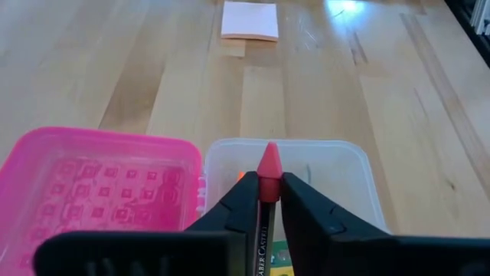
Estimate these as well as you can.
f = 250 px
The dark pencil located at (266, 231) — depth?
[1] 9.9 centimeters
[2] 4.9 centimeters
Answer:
[1]
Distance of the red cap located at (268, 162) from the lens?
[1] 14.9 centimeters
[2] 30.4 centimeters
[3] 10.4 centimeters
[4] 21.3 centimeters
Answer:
[3]
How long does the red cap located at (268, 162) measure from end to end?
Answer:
2.6 centimeters.
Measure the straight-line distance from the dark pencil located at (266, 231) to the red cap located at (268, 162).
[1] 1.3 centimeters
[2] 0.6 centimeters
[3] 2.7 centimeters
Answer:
[3]
